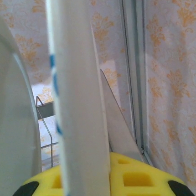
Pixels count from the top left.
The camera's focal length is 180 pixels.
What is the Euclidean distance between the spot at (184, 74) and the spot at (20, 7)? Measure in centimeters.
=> 27.5 centimeters
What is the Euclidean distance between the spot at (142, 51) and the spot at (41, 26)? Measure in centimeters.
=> 19.5 centimeters
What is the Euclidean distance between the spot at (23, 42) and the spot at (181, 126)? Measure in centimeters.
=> 32.1 centimeters
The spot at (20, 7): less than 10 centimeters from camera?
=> No
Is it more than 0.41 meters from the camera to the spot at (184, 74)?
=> No
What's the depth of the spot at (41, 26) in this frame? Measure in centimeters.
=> 31.0 centimeters
